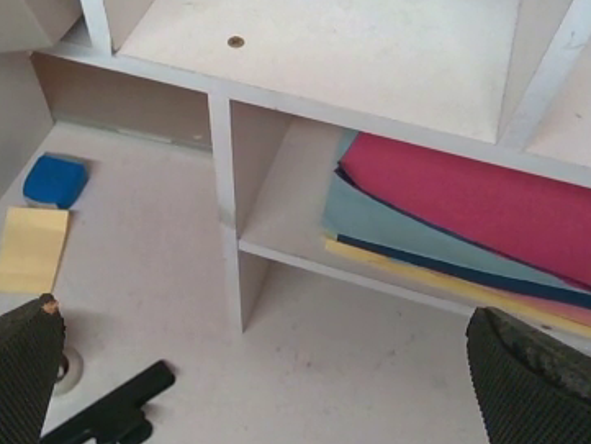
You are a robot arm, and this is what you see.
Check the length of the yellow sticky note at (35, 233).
73 mm.
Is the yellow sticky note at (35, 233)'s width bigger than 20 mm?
Yes.
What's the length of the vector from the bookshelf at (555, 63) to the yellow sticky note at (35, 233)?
428 mm.
